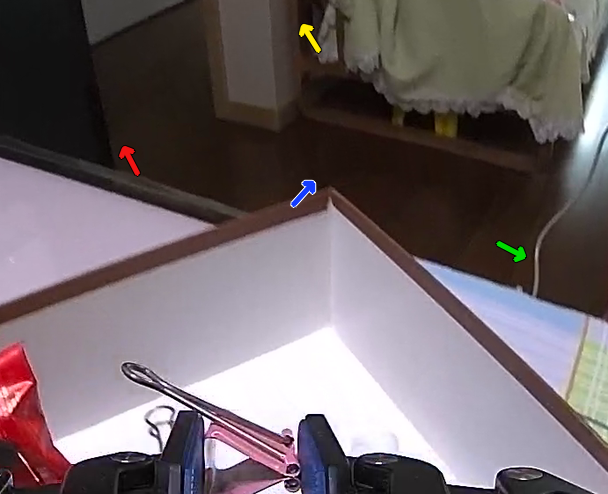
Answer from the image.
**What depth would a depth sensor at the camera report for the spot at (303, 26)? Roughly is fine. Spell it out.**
Two hundred fifteen centimetres.

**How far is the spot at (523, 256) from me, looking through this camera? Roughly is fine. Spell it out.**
One hundred seventy-four centimetres.

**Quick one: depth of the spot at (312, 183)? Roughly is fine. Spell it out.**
Two hundred three centimetres.

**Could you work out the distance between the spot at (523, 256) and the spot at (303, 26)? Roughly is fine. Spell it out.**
One hundred six centimetres.

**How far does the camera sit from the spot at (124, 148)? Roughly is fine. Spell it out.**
Two hundred twenty-four centimetres.

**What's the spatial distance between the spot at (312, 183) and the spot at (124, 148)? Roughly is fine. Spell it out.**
Seventy-one centimetres.

